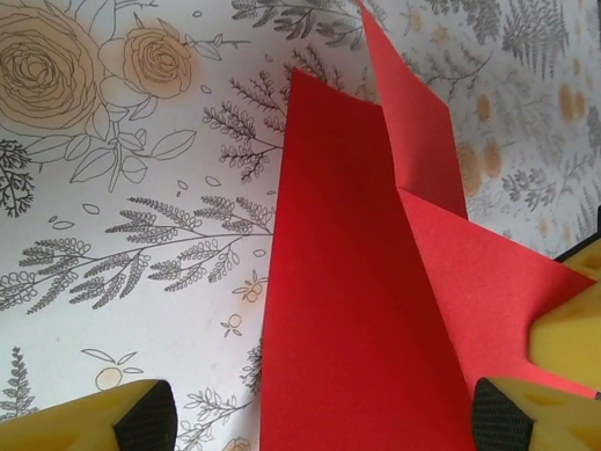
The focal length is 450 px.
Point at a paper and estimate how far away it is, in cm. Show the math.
Pixel: (347, 349)
Edge pixels: (272, 259), (565, 268)
Size in the image = √((565 - 272)² + (268 - 259)²) = 293 px
Physical size ≈ 11.5 cm
Distance from the camera = focal length × physical size / size in the image = 450 × 11.5 / 293 = 17.7 cm
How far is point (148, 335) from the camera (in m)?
0.163
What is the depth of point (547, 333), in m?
0.141
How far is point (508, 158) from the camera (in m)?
0.361
